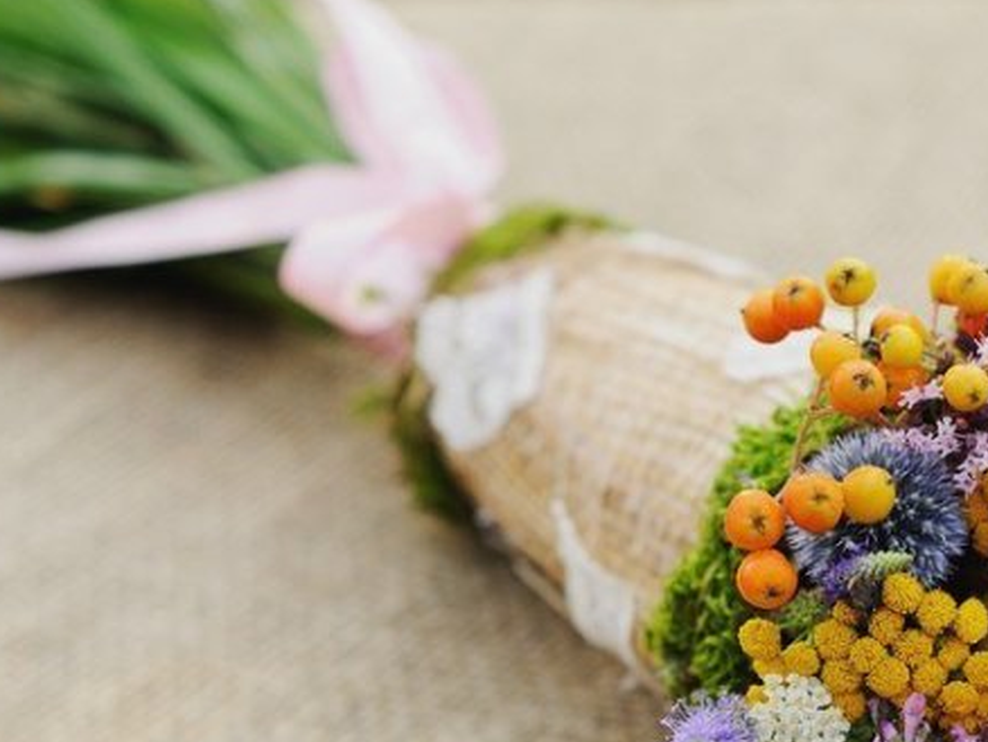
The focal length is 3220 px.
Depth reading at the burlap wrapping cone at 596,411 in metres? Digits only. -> 0.571
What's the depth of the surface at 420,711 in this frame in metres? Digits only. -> 0.596
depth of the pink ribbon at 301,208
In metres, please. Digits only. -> 0.654
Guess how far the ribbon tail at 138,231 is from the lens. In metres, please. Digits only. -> 0.669
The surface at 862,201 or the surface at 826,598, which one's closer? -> surface at 826,598
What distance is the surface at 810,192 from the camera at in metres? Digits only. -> 0.702
